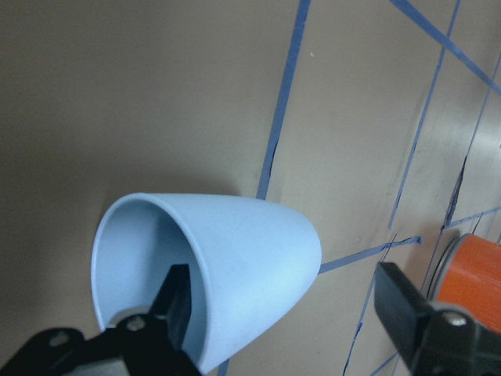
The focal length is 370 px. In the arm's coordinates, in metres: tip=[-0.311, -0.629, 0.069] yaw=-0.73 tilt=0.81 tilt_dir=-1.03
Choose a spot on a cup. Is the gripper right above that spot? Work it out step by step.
Cup: at (251, 251)
Where the gripper would land: (274, 270)
Gap right in the picture ≈ -0.009 m
Gap up in the picture ≈ 0.013 m
Picture right, in the arm's axes = (cos(yaw), sin(yaw)) = (cos(-0.73), sin(-0.73)) = (0.745, -0.667)
Picture up, in the arm's axes = (-sin(yaw), cos(yaw)) = (0.667, 0.745)
Move = gap right × picture right + gap up × picture up = -0.009 × (0.745, -0.667) + 0.013 × (0.667, 0.745) = (0.002, 0.016) m
New position = tip + move = (-0.311, -0.629) + (0.002, 0.016) = (-0.309, -0.613) m
Length of the move = √(0.002² + 0.016²) = 0.016 m
Lined up (within 0.02 m)? 0.016 < 0.02, so yes
